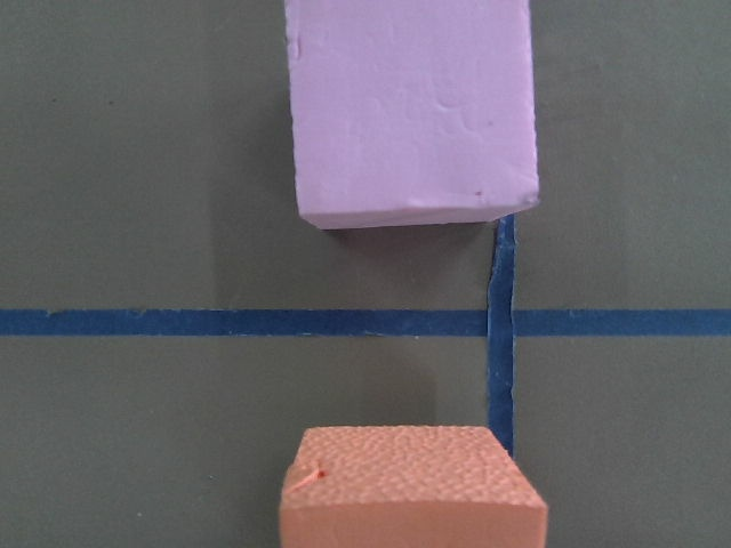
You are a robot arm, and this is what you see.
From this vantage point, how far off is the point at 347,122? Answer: 13.5 cm
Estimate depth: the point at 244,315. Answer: 19.5 cm
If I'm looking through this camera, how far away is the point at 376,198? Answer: 13.6 cm
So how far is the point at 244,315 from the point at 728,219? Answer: 18.1 cm
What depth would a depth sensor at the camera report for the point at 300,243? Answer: 19.4 cm
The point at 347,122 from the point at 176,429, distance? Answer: 13.1 cm
